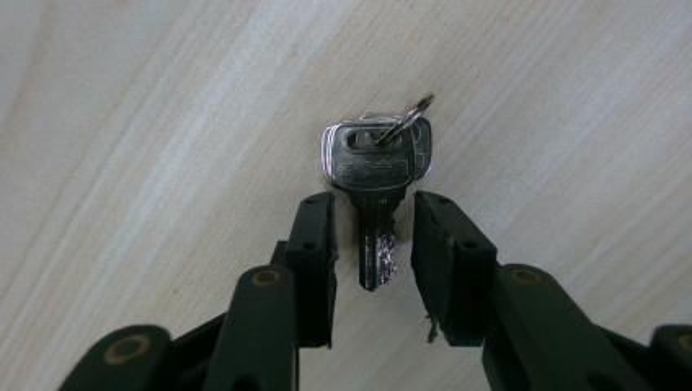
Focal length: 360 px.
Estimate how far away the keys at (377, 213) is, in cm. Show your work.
Real span ≈ 5.1 cm
Edges: (377, 114), (377, 287)
Span in the image = 287 − 114 = 173 px
Distance from the camera = focal length × real span ÷ span in the image = 360 × 5.1 ÷ 173 = 10.6 cm
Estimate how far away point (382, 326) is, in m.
0.126
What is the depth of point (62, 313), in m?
0.122
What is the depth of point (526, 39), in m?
0.104
